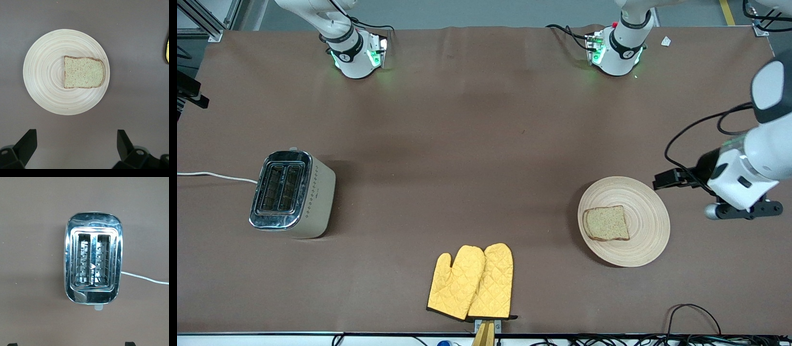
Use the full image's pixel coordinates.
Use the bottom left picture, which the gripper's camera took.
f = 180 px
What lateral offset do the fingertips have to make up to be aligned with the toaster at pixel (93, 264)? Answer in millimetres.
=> Right: 39 millimetres.
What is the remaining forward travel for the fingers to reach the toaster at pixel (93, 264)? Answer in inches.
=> 13.2 inches.
